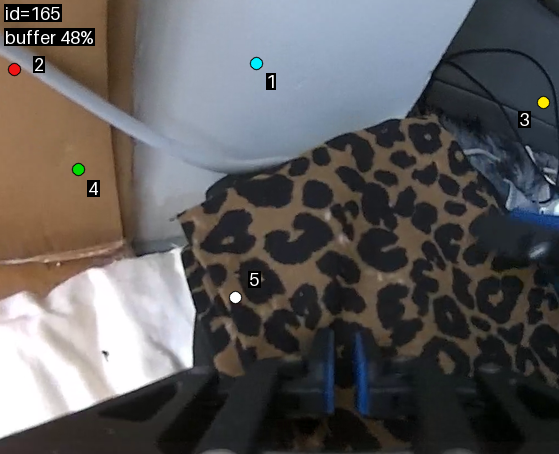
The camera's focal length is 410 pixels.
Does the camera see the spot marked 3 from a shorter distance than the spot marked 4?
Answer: No
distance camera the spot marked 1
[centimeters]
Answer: 19.9 centimetres
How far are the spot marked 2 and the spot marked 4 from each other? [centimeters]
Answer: 7.1 centimetres
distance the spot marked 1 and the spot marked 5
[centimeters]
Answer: 12.0 centimetres
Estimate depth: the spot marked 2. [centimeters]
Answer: 13.1 centimetres
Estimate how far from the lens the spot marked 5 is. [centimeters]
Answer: 15.2 centimetres
